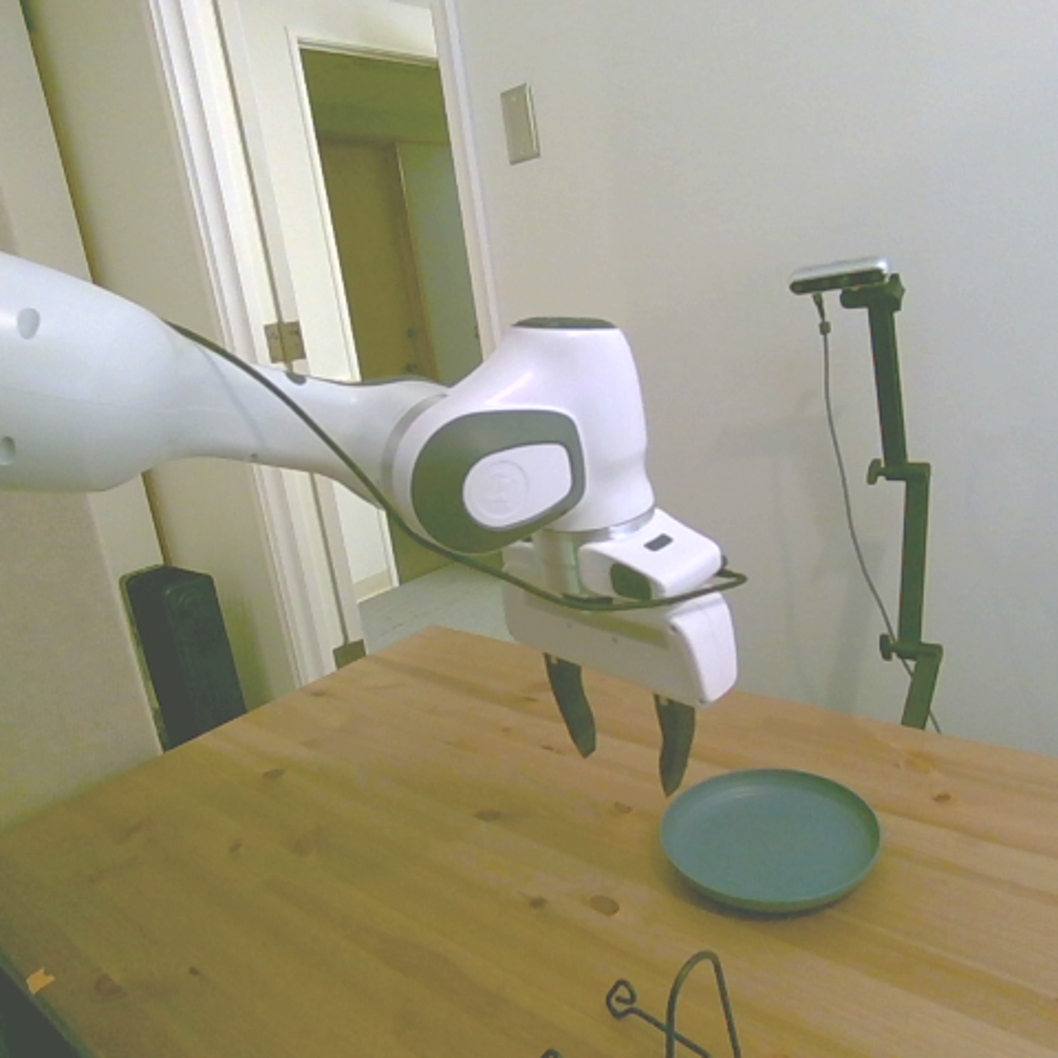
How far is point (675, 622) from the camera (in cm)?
54.7
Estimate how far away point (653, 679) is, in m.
0.592
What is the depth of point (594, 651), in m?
0.627
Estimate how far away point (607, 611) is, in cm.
60.5
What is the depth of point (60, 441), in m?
0.379
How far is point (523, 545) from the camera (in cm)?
66.5
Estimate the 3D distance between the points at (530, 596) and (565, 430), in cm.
18.6
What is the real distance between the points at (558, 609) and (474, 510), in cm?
17.1
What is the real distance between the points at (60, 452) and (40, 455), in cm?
0.8
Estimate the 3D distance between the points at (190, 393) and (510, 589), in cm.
28.9
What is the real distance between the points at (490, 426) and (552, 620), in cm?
20.3
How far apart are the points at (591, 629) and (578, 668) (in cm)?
7.2
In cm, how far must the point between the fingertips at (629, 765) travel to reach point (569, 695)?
7.3
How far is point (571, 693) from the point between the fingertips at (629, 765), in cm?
7.3
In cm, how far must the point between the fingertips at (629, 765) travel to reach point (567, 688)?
7.8
